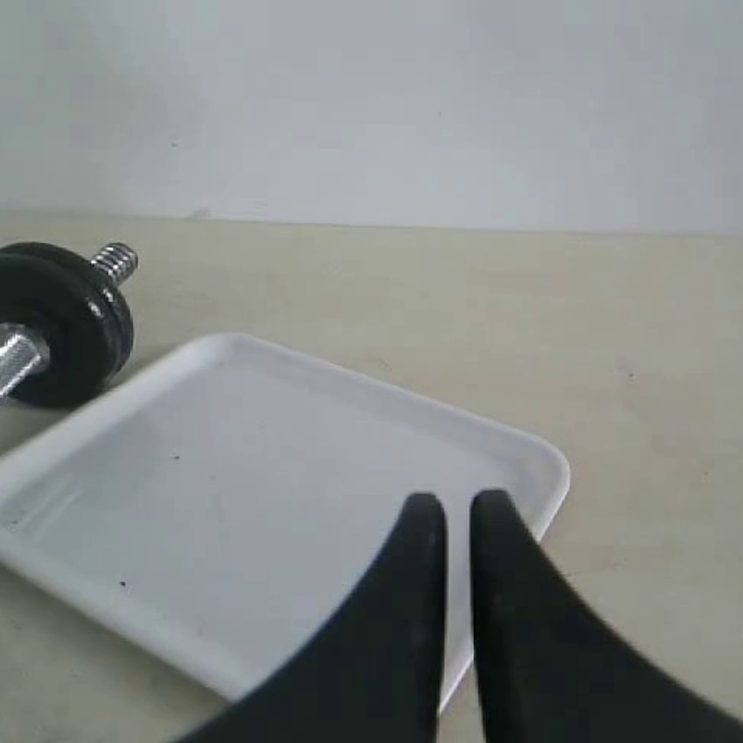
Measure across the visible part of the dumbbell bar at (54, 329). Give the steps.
Actual size ~ 9.0 cm
Endpoints: (54, 246), (54, 406)
Size in pixels = 406 - 246 = 160 px
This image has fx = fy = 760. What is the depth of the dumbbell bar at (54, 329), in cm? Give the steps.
Distance = focal length * actual size / size in pixels = 760 * 9.0 / 160 = 42.8 cm
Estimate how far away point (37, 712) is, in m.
0.282
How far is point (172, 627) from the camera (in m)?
0.312
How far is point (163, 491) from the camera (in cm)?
38.1
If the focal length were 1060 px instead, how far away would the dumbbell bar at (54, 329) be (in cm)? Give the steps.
Distance = focal length * actual size / size in pixels = 1060 * 9.0 / 160 = 59.6 cm
